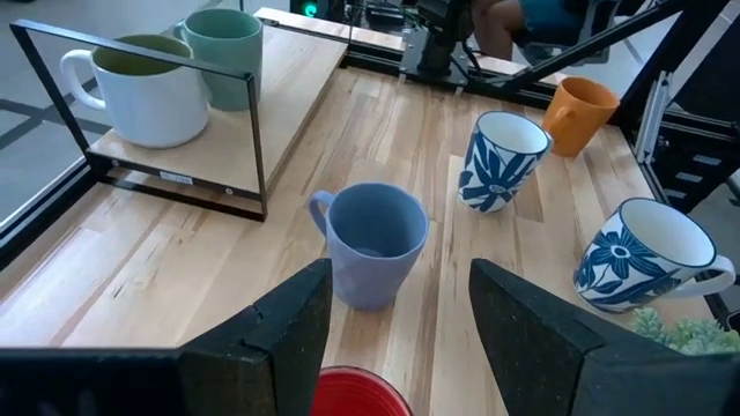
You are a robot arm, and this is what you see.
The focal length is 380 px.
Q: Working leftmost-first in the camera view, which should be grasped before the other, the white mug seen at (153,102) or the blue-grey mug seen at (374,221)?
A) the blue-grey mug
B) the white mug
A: B
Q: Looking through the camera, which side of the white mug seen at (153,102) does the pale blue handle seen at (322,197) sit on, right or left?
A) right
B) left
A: A
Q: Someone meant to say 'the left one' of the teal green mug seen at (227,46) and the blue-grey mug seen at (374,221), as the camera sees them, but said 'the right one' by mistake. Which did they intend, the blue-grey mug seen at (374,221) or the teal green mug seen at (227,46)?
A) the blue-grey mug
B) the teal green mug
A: B
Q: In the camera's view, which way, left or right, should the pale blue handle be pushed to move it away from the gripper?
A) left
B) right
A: A
